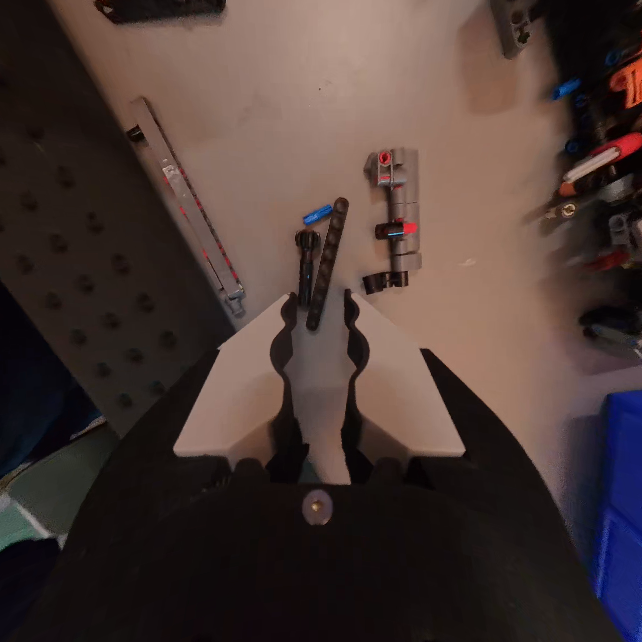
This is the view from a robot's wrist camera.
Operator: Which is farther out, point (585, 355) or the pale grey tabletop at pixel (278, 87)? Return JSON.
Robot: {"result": "point (585, 355)"}
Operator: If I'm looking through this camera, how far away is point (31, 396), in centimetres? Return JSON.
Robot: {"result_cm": 25.4}
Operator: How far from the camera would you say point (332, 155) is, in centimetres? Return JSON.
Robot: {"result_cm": 13.7}
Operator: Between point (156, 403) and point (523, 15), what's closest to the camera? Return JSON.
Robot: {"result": "point (156, 403)"}
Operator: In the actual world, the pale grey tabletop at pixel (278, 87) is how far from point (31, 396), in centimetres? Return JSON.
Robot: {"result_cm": 33.6}
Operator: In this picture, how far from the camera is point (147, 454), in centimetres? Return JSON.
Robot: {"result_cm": 6.1}
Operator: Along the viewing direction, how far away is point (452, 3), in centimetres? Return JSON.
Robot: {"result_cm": 11.9}
